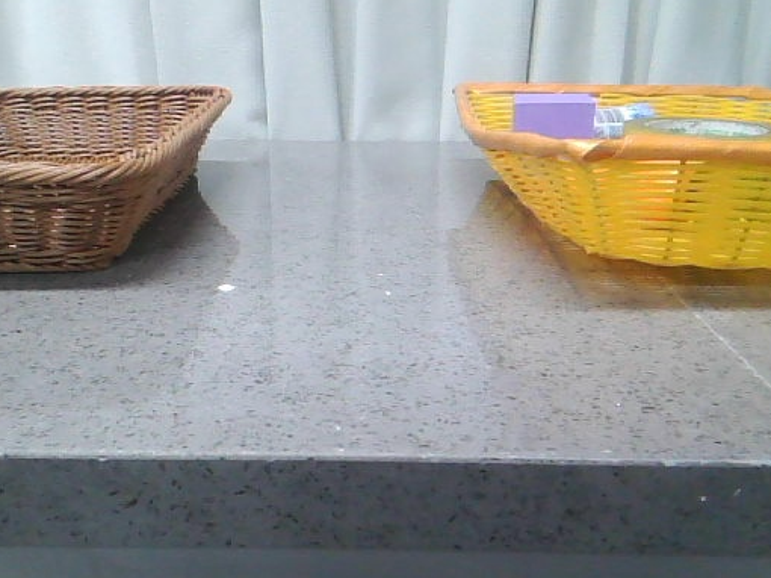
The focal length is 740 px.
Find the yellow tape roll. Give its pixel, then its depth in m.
(682, 127), 0.573 m
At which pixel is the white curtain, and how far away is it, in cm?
(297, 64), 79.7 cm
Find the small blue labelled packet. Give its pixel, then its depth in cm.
(608, 123), 64.0 cm
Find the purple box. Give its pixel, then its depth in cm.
(558, 114), 56.8 cm
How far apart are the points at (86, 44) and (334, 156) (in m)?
0.297
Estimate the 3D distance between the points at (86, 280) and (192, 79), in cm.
47.3
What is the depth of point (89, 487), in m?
0.257
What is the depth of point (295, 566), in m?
0.292
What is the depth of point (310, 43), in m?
0.789
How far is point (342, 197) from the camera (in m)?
0.892
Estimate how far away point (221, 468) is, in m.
0.252
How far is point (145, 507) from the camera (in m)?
0.259
